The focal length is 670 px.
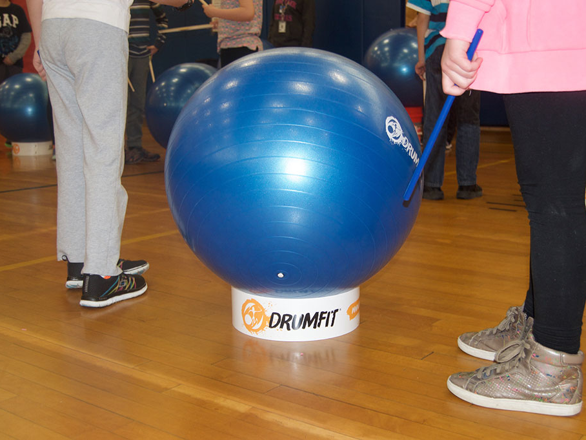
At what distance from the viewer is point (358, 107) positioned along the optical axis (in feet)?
6.22

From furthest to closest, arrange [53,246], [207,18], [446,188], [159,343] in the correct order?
[207,18]
[446,188]
[53,246]
[159,343]

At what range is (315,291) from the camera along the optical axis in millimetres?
1997

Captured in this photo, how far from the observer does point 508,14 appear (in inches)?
58.6

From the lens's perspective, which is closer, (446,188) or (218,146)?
(218,146)

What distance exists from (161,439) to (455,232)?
7.62 ft

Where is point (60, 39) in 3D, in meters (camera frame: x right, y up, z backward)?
(-0.80, 0.62, -2.35)

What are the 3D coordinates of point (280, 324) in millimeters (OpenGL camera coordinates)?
(-39, -326, -2099)

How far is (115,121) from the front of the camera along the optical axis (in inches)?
93.9

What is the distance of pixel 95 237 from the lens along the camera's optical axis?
8.01 ft

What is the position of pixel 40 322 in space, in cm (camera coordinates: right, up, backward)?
(-87, -35, -234)

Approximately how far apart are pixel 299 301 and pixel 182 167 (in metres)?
0.54

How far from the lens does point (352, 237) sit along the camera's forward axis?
6.20 ft

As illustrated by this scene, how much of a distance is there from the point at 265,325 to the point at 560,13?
1.23m

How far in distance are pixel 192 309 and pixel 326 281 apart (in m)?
0.69

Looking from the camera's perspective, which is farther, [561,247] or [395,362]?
[395,362]

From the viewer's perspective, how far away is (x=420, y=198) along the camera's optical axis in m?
2.16

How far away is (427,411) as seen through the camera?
1.65 meters

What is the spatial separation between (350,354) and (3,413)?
0.95 meters

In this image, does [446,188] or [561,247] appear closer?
[561,247]

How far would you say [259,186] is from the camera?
1823 millimetres

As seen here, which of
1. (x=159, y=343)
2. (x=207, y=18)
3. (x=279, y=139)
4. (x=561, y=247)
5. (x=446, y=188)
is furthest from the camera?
(x=207, y=18)

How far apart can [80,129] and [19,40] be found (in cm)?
524
